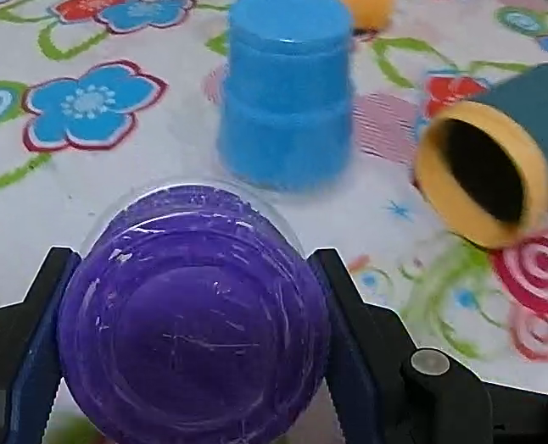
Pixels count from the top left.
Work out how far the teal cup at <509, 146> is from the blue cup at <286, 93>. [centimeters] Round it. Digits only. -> 9
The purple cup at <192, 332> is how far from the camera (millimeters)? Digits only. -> 98
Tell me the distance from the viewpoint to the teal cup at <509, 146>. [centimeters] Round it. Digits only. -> 19
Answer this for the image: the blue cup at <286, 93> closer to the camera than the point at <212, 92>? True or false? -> true
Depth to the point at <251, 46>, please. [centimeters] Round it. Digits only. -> 20
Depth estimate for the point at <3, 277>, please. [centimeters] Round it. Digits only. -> 20
